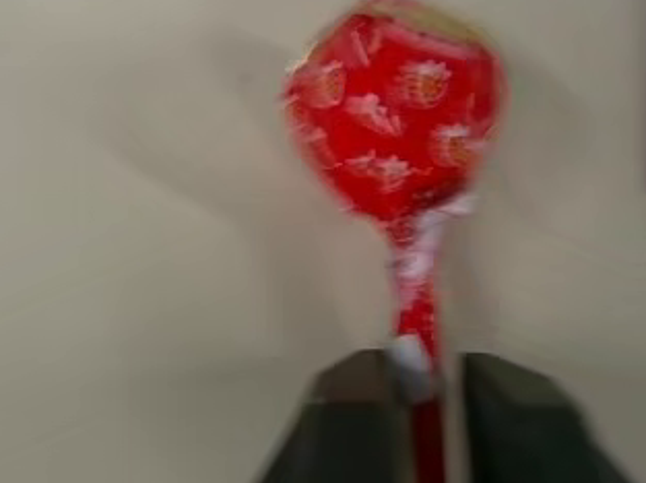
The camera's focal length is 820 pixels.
Tell me the distance between the spot at pixel [580, 331] and the spot at pixel [143, 285].
1: 29 mm 2: 58 mm 3: 117 mm
2
Quick check: how far is the spot at pixel [157, 331] from the spot at pixel [512, 269]?
1: 96 mm 2: 47 mm 3: 33 mm 4: 67 mm
2
How much distance separates the camera from the spot at pixel [512, 269]?
1: 109 mm 2: 214 mm
1
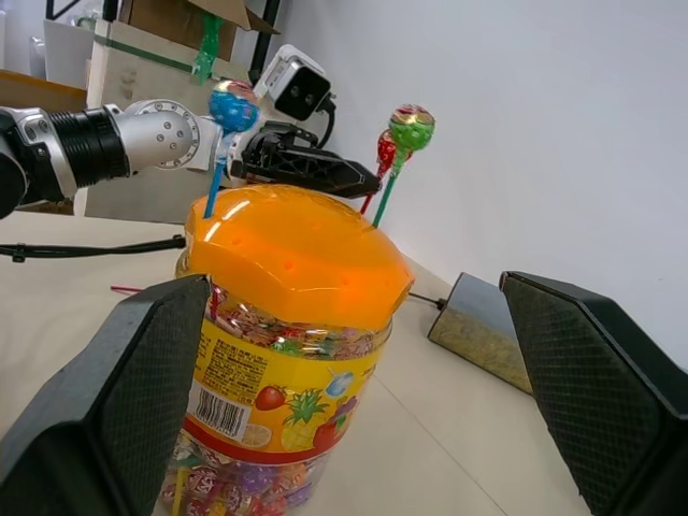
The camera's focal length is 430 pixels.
Tell me the distance between the spot at pixel [260, 310] and the spot at pixel [337, 430].
1: 864 mm 2: 103 mm 3: 210 mm 4: 426 mm
2
Quick check: how far is the spot at pixel [295, 277] from the spot at pixel [53, 385]?
1: 74 mm 2: 146 mm 3: 19 mm 4: 37 mm
2
How much distance separates the camera from the spot at pixel [260, 310]?
1: 208 mm 2: 364 mm
1
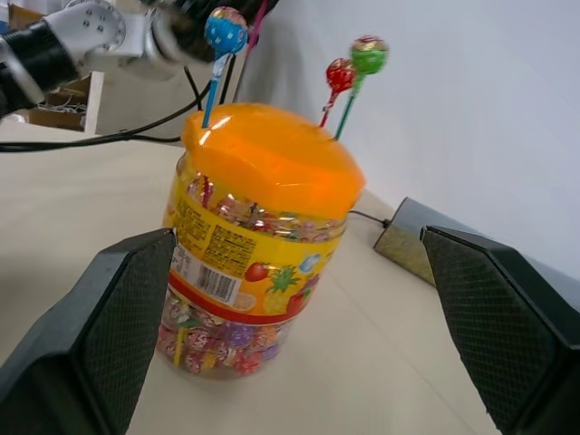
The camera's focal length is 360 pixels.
Tell me the distance between the spot at pixel [522, 323] and the spot at pixel [469, 257]. I need it in mm. No need to be exact.
19 mm
Quick check: how far is the spot at pixel [74, 32] from the spot at pixel [195, 243]?
1: 103 mm 2: 210 mm
2
How much distance separates the camera from the spot at pixel [227, 172]?
1: 152 mm 2: 468 mm 3: 322 mm 4: 221 mm
4
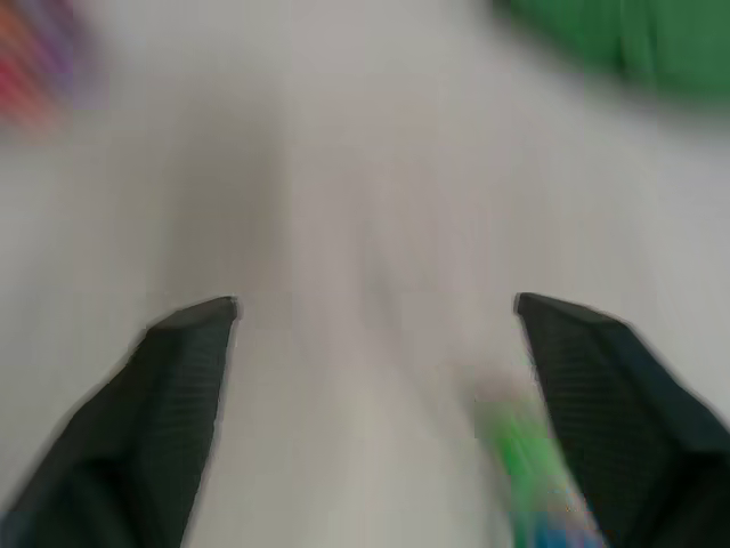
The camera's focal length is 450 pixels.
Tell me the distance between the spot at pixel [572, 331] and the spot at pixel [691, 402]. I need it in mm. No need to be exact.
21 mm
Quick check: how far is the spot at pixel [695, 403] from the spot at pixel [560, 424]?
1: 24 mm 2: 12 mm
1
How much distance separates the camera from the spot at pixel [695, 403]?
1: 61 mm 2: 135 mm 3: 90 mm
1
